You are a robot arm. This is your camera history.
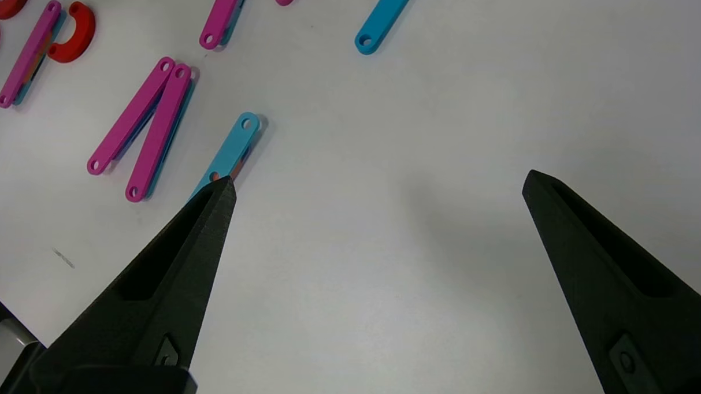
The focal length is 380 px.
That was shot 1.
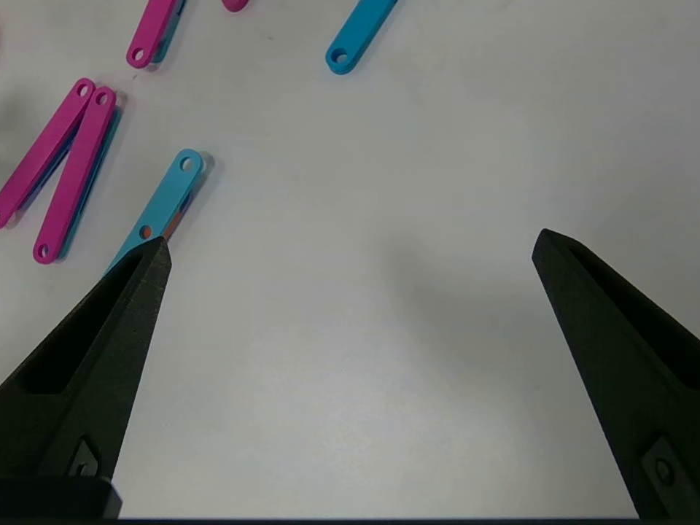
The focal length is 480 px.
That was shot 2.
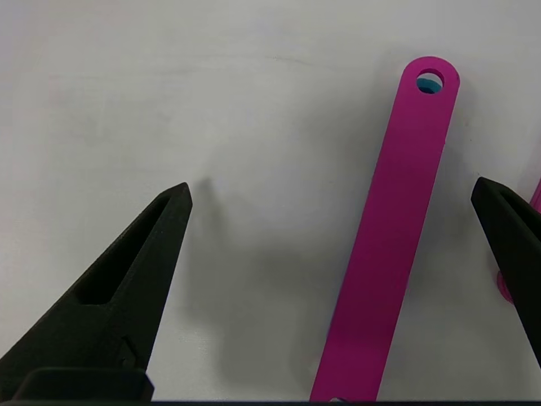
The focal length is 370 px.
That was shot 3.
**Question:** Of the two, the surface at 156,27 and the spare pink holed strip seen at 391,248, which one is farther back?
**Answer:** the surface at 156,27

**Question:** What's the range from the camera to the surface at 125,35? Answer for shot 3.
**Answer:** approximately 16 cm

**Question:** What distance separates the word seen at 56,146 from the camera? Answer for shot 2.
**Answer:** approximately 32 cm

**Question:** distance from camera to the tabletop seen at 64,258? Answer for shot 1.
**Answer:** approximately 35 cm

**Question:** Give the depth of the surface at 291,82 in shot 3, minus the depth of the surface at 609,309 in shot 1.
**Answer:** 6 cm

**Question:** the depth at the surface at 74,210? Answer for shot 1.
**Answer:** approximately 36 cm

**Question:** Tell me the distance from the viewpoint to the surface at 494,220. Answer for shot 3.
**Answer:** approximately 10 cm

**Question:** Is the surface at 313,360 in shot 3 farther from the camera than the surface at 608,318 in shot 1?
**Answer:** yes

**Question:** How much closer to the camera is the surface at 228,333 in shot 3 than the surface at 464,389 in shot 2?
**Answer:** 11 cm

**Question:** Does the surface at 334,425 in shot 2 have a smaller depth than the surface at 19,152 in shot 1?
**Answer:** yes

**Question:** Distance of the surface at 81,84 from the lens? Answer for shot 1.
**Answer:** approximately 39 cm

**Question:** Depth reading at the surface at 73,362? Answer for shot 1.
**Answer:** approximately 6 cm

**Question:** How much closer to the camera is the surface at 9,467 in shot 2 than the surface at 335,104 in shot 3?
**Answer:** 8 cm

